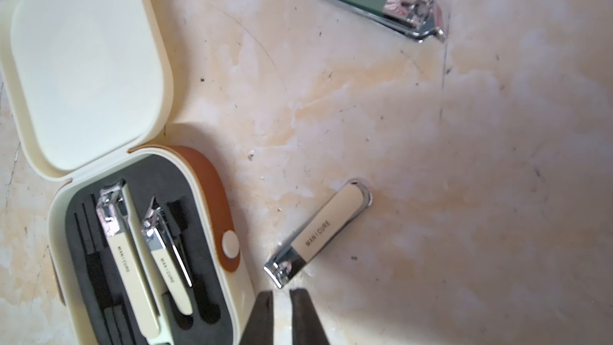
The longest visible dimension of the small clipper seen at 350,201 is 6.1 cm.
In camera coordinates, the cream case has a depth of 15.3 cm.
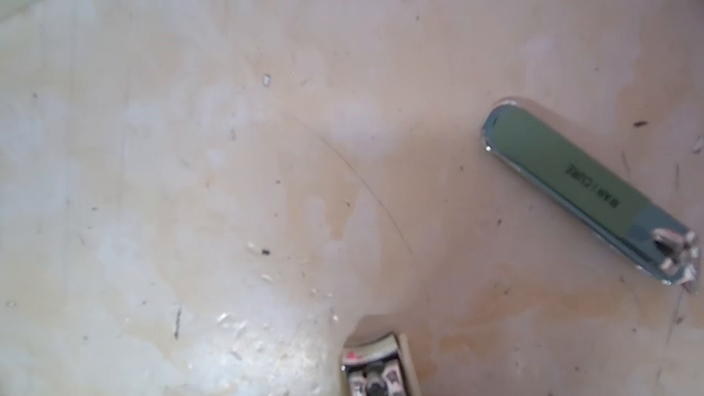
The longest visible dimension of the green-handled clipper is 6.5 cm.
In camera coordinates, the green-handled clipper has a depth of 8.8 cm.
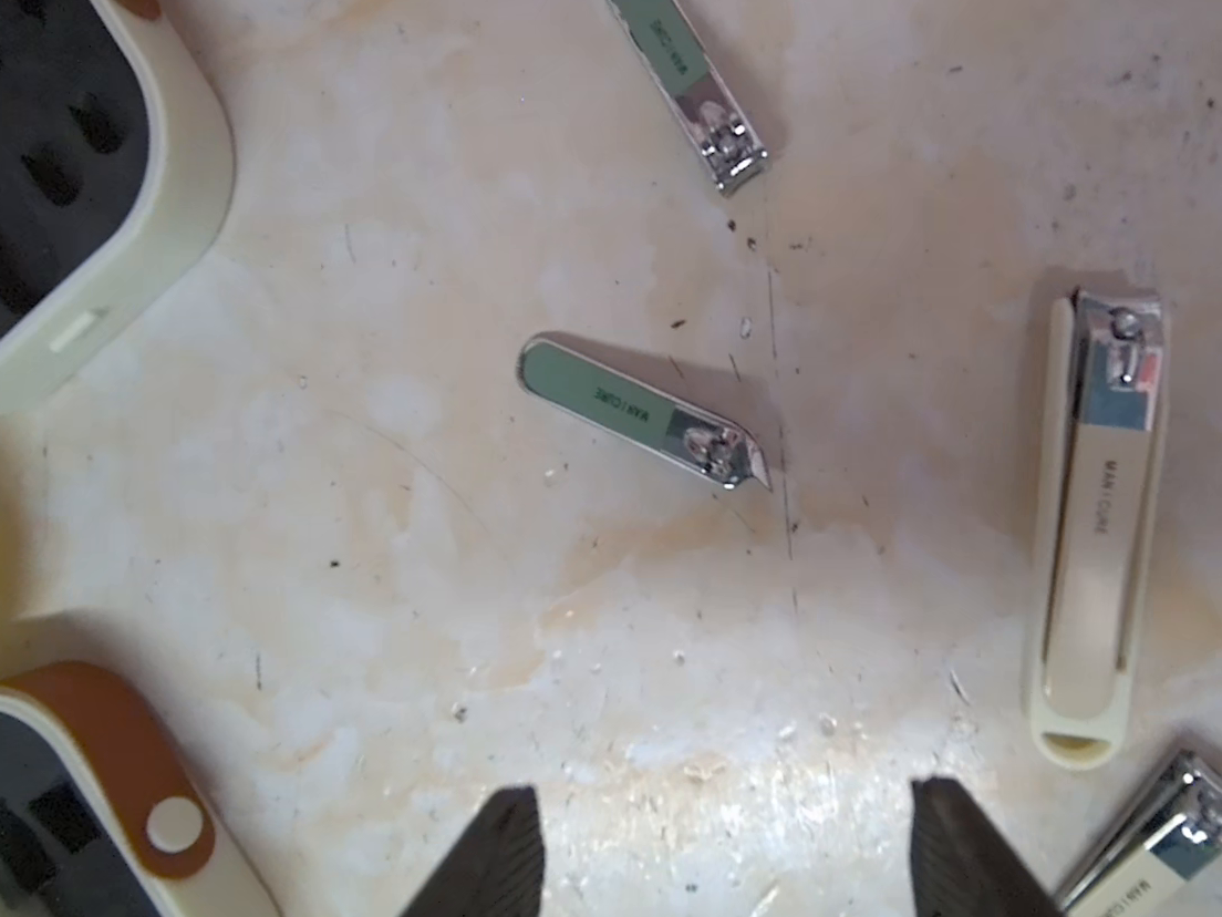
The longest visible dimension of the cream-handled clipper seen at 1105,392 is 9.0 cm.
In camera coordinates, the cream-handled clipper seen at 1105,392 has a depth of 14.3 cm.
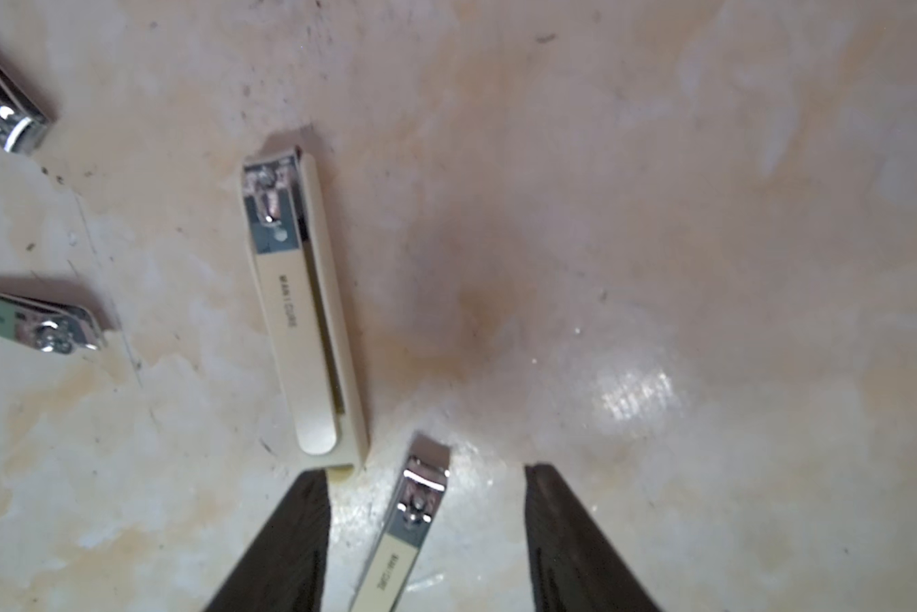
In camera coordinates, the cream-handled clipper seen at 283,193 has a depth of 12.0 cm.
